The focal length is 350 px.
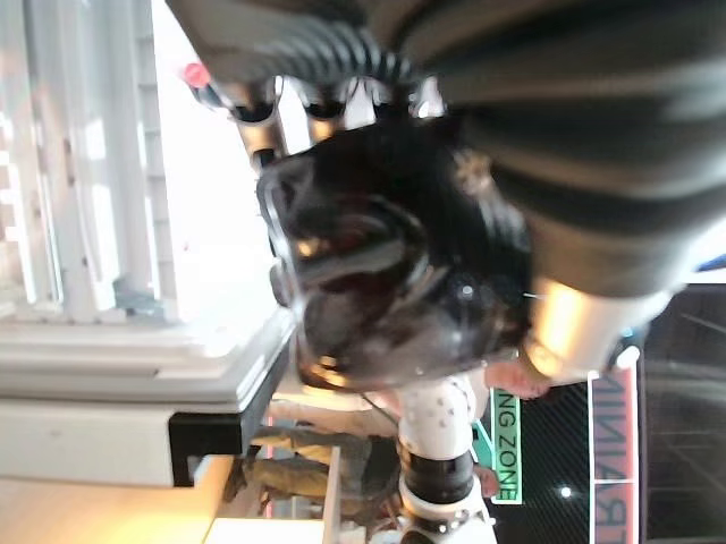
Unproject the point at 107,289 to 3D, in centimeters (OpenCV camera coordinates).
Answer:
(-19.1, -0.1, 25.6)

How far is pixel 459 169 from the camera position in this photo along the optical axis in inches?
3.55

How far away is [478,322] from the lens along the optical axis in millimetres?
96

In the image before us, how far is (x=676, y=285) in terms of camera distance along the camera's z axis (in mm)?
68

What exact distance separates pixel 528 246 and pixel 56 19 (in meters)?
0.32

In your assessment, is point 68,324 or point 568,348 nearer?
point 568,348

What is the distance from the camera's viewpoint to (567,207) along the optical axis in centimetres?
6.1

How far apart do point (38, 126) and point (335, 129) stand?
0.784 feet

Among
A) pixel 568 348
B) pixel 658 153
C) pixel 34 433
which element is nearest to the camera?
pixel 658 153

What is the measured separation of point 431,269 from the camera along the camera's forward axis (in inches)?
3.63

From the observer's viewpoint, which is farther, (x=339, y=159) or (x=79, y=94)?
(x=79, y=94)

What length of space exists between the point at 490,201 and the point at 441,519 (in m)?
0.31

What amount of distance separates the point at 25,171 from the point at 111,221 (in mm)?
64

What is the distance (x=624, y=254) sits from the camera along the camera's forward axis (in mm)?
61

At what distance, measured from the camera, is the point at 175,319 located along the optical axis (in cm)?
24.7

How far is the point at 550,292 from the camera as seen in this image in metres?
0.08

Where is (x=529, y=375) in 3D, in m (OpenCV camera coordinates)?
(0.050, 0.027, 0.112)

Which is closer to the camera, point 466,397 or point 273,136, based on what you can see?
point 273,136

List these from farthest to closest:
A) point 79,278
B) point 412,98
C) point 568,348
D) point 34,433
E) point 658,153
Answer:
point 79,278 > point 34,433 > point 412,98 > point 568,348 > point 658,153

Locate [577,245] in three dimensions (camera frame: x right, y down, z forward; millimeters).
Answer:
(37, -8, 64)

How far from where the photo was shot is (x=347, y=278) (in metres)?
0.09

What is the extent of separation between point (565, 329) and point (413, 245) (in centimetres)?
4.2

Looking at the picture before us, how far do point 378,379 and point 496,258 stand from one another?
0.147 feet
